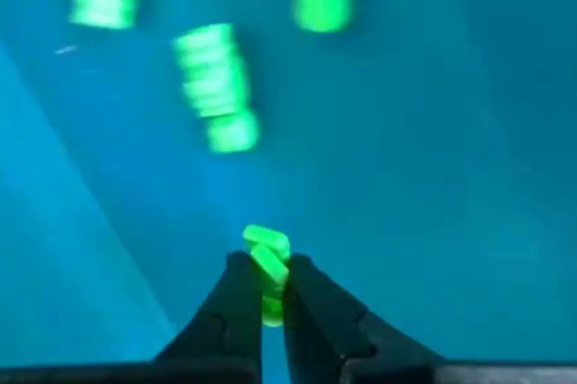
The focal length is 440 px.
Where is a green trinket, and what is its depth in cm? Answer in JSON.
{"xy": [267, 256], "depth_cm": 9.6}
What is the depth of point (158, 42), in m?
0.130
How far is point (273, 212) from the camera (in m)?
0.141
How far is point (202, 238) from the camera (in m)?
0.156
